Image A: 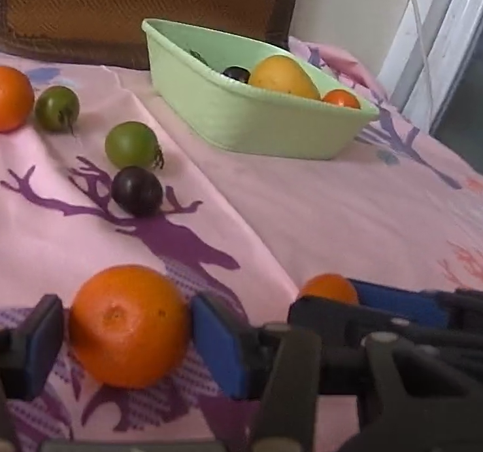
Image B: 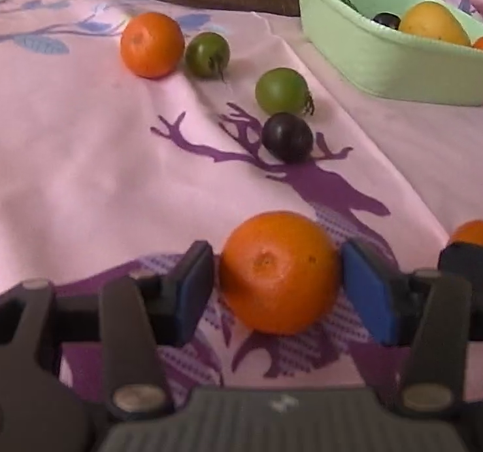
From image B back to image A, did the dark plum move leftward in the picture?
yes
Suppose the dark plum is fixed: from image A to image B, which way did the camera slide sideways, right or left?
left
